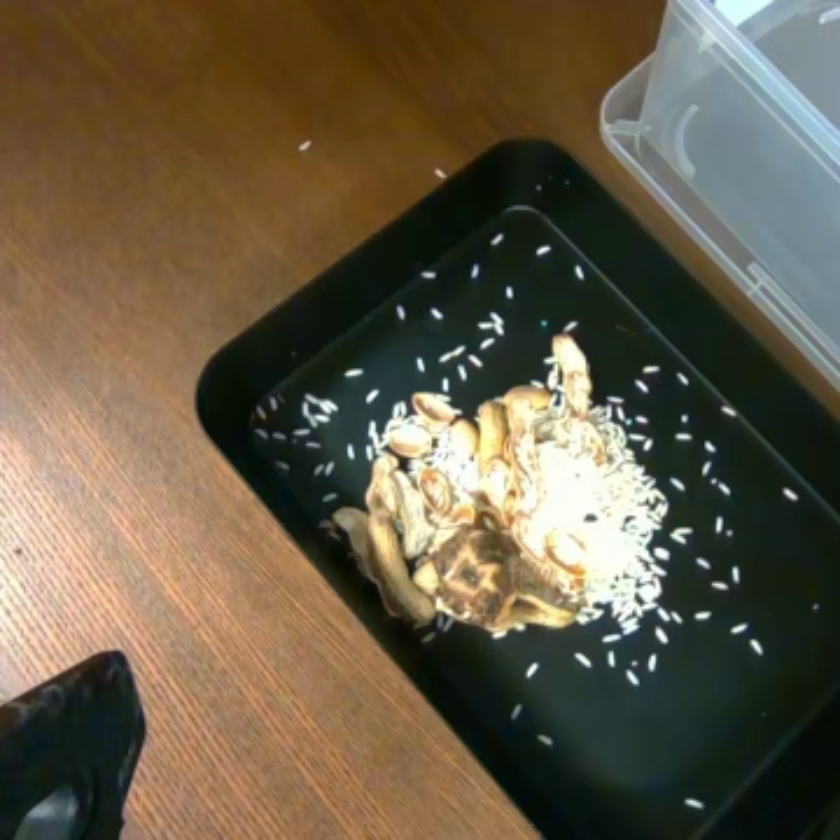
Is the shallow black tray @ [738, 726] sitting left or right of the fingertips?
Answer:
right
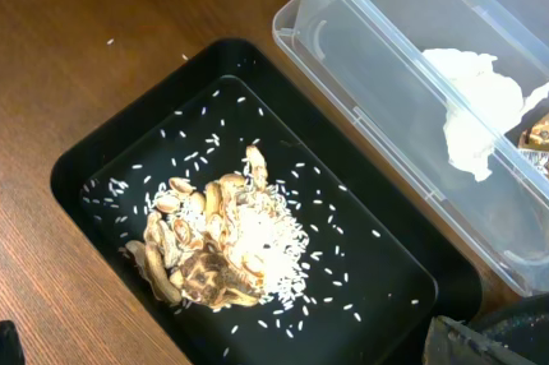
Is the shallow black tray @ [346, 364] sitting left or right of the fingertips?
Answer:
right
